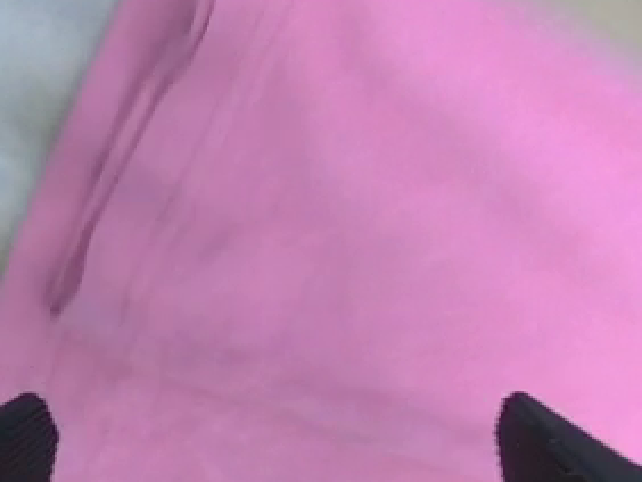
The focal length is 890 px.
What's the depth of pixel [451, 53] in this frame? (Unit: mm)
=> 259 mm or so.
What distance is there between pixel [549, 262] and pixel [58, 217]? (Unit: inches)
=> Roughly 5.7 in in a straight line.
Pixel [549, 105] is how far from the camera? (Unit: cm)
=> About 26.9 cm from the camera.
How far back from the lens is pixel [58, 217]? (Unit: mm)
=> I'd say 236 mm.
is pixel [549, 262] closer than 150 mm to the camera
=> no
